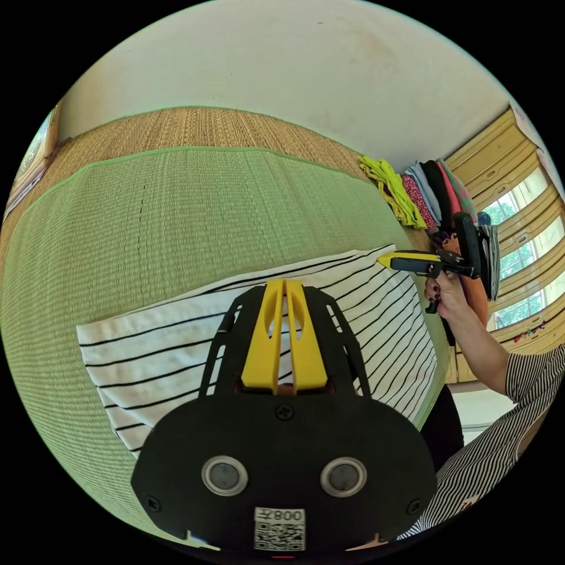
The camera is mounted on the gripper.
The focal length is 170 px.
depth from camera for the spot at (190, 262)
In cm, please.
roughly 21.6cm

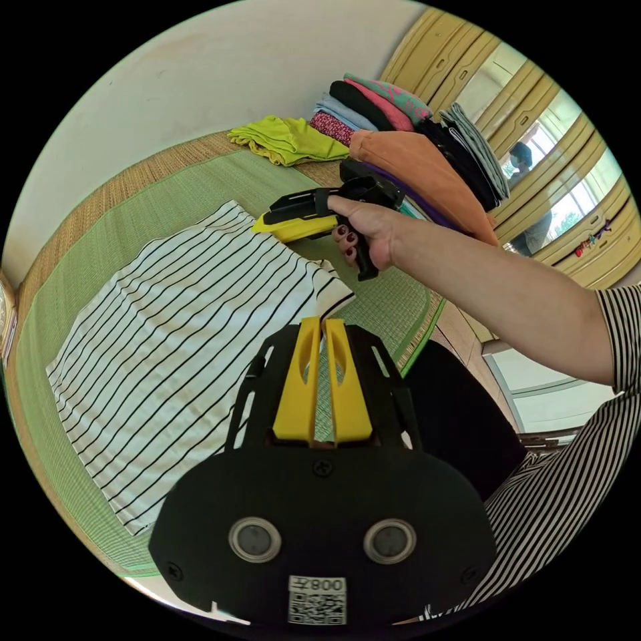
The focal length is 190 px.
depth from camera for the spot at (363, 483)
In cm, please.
roughly 4.4cm

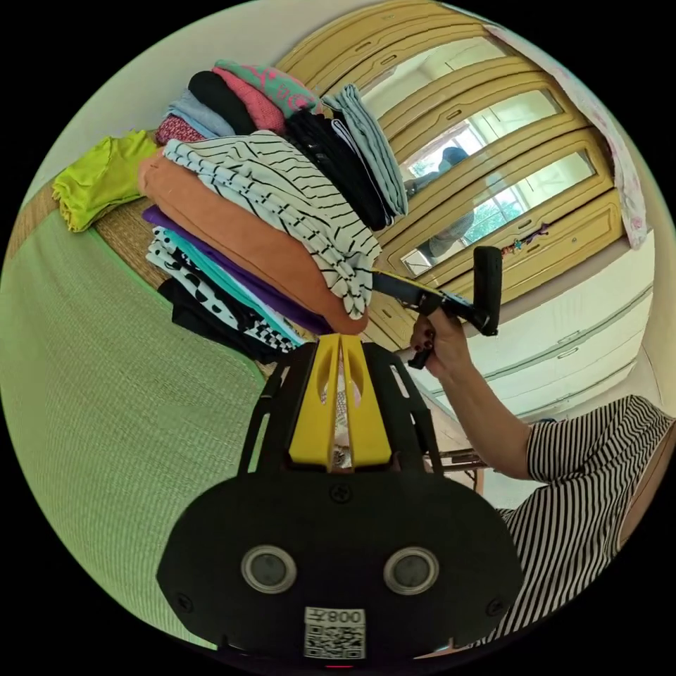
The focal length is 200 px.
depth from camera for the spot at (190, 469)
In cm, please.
roughly 31.5cm

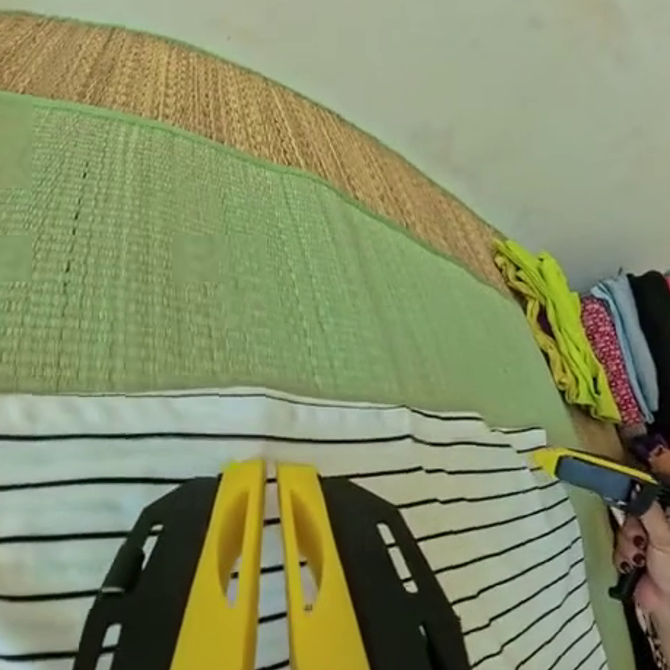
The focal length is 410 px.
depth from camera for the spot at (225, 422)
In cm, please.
roughly 26.1cm

